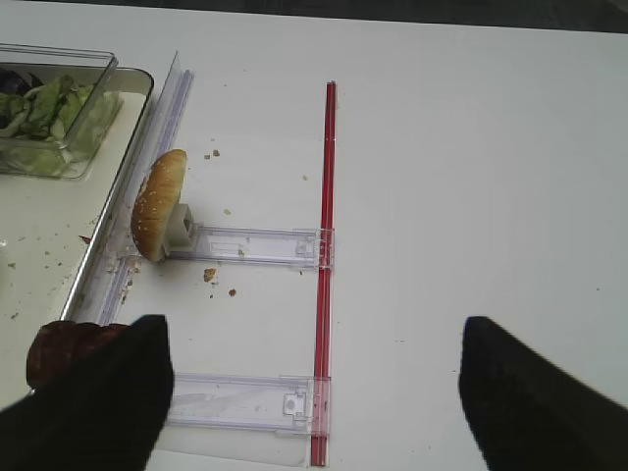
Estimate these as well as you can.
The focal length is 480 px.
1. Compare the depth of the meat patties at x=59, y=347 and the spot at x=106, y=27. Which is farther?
the spot at x=106, y=27
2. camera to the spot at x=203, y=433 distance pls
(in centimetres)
about 31.9 centimetres
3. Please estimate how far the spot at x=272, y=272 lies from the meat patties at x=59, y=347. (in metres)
about 0.163 metres
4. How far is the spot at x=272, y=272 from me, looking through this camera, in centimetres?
about 39.6 centimetres
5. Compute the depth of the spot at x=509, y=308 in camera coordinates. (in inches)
about 15.1 inches
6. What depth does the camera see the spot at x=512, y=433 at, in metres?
about 0.093 metres
